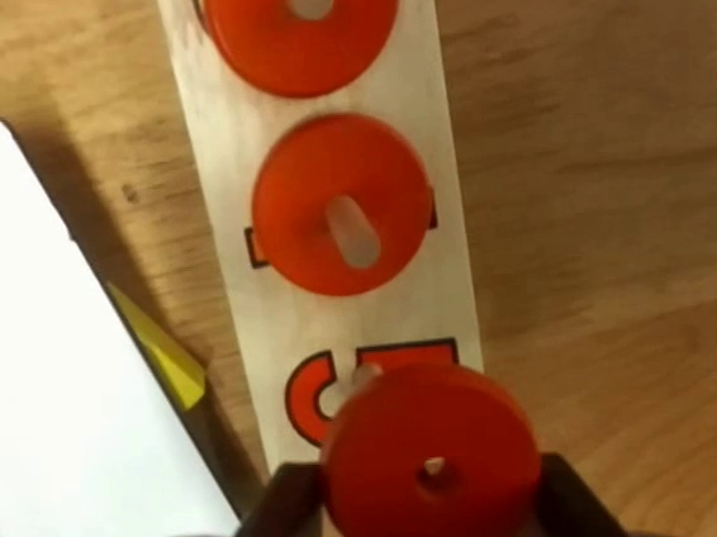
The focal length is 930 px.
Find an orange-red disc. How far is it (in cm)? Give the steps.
Location: (341, 155)
Endpoints: (301, 287), (383, 122)
Span in the image = √((383 - 301)² + (287 - 122)²) = 184 px
Real span ≈ 3.6 cm
Distance = focal length · real span / span in the image = 930 · 3.6 / 184 = 18.2 cm
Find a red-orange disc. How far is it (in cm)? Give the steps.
Location: (431, 459)
Endpoints: (324, 481), (538, 456)
Span in the image = √((538 - 324)² + (481 - 456)²) = 215 px
Real span ≈ 3.5 cm
Distance = focal length · real span / span in the image = 930 · 3.5 / 215 = 15.1 cm
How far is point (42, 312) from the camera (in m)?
0.192
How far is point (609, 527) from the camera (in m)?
0.138
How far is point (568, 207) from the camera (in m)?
0.213
